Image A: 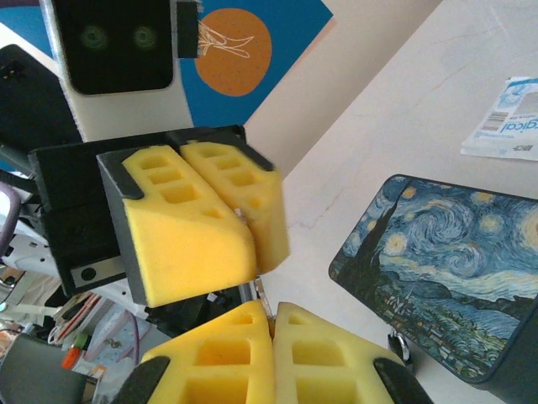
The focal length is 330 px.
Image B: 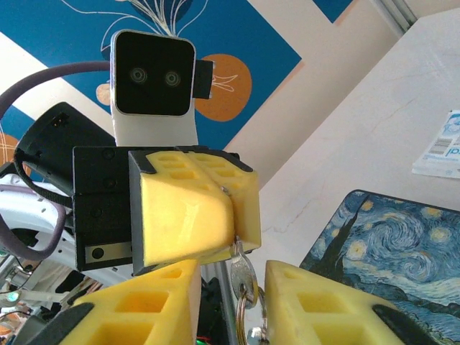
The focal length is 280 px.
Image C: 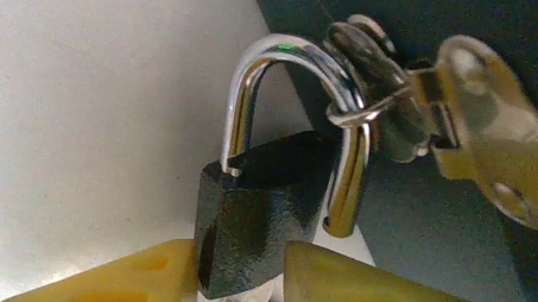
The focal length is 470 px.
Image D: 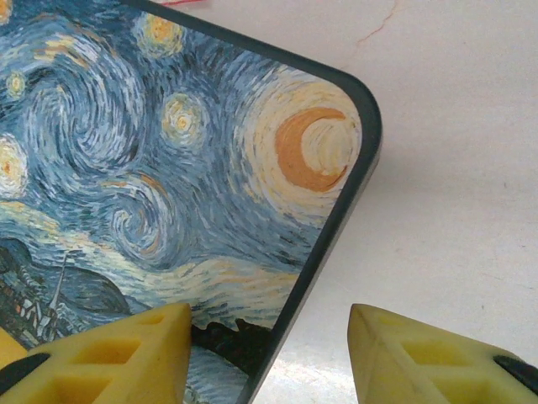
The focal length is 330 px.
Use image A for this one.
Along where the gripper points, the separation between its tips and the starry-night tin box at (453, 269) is 12.4 centimetres.
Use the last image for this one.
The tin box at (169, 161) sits 5.3 centimetres from the gripper's fingertips.
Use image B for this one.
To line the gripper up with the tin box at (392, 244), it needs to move 15.1 centimetres right.
